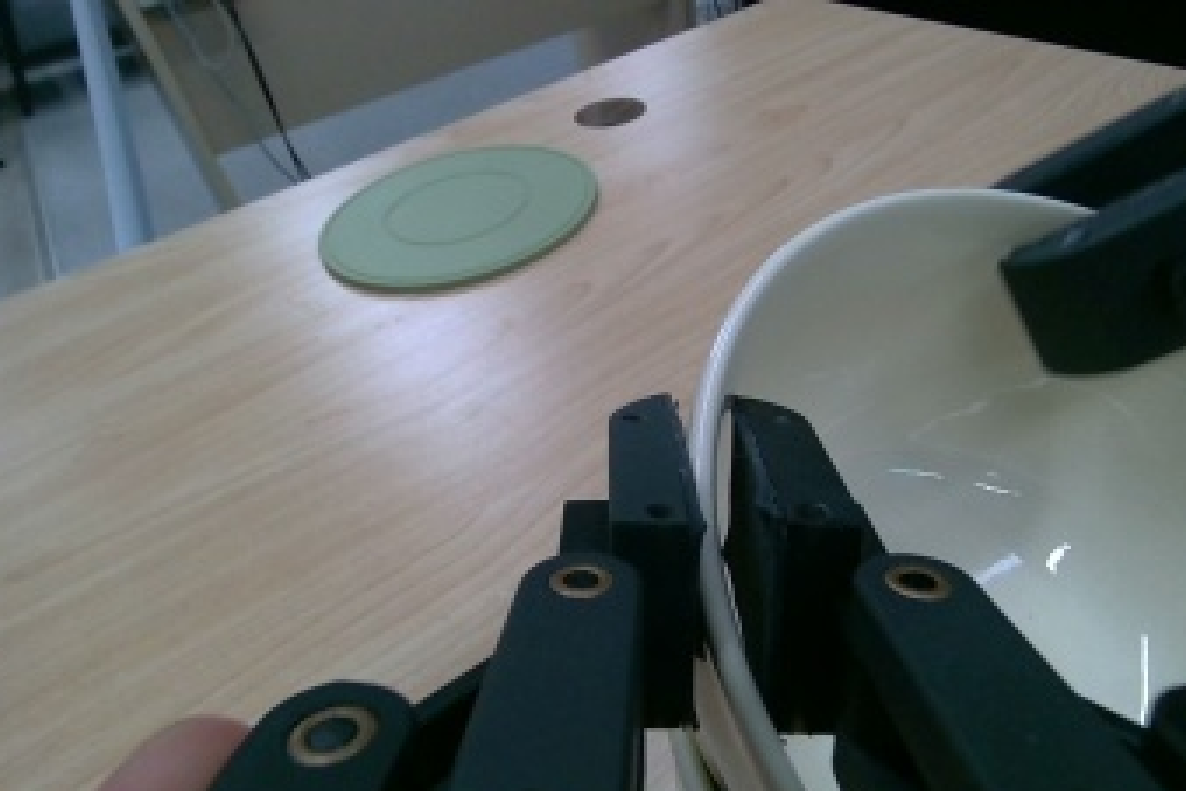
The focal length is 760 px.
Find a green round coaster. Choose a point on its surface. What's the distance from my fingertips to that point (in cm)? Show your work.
Where the fingertips would meet: at (701, 470), depth ≈ 11.4 cm
Green round coaster: at (474, 211), depth ≈ 42.7 cm
Ahead = object depth - fingertip depth = 42.7 - 11.4 = 31.3 cm
Right of the fingertips ≈ -10.1 cm
Down from the fingertips ≈ -12.5 cm
Distance = √(ahead² + right² + down²) = √(31.3² + (-10.1)² + (-12.5)²) = 35.2 cm
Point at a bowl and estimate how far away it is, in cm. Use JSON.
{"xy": [1149, 498], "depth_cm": 15.3}
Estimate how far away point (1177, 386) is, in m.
0.149
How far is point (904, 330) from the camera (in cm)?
14.7
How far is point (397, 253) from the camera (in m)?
0.403
